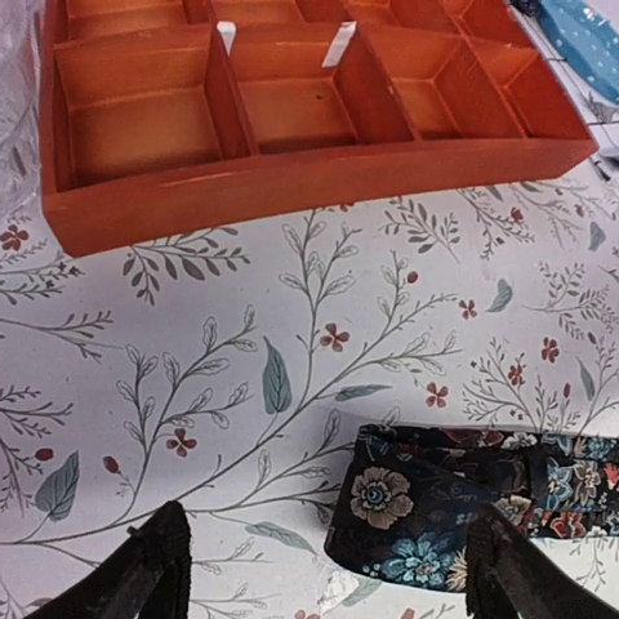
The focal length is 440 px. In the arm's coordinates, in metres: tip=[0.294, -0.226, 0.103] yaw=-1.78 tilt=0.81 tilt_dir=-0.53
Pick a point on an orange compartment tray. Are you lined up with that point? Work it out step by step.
Orange compartment tray: pixel (174, 134)
Going straight down, the gripper lands at: (258, 484)
Gap right in the image ≈ -0.056 m
Gap up in the image ≈ 0.171 m
Image right, in the arm's axes = (cos(yaw), sin(yaw)) = (cos(-1.78), sin(-1.78)) = (-0.208, -0.978)
Image up, in the arm's axes = (-sin(yaw), cos(yaw)) = (0.978, -0.208)
Move = gap right * image right + gap up * image up = -0.056 * (-0.208, -0.978) + 0.171 * (0.978, -0.208) = (0.179, 0.019) m
Goal = tip + move = (0.294, -0.226) + (0.179, 0.019) = (0.473, -0.207) m
Distance to move = sqrt(0.179^2 + 0.019^2) = 0.180 m
Lined up (within 0.02 m)? 0.180 >= 0.02, so no
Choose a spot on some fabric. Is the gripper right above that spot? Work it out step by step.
Fabric: pixel (415, 484)
Going straight down, the gripper lands at: (258, 484)
Gap right in the image ≈ 0.051 m
Gap up in the image ≈ 0.004 m
Image right, in the arm's axes = (cos(yaw), sin(yaw)) = (cos(-1.78), sin(-1.78)) = (-0.208, -0.978)
Image up, in the arm's axes = (-sin(yaw), cos(yaw)) = (0.978, -0.208)
Move = gap right * image right + gap up * image up = 0.051 * (-0.208, -0.978) + 0.004 * (0.978, -0.208) = (-0.007, -0.051) m
Goal = tip + move = (0.294, -0.226) + (-0.007, -0.051) = (0.287, -0.277) m
Distance to move = sqrt((-0.007)^2 + (-0.051)^2) = 0.051 m
Lined up (within 0.02 m)? 0.051 >= 0.02, so no
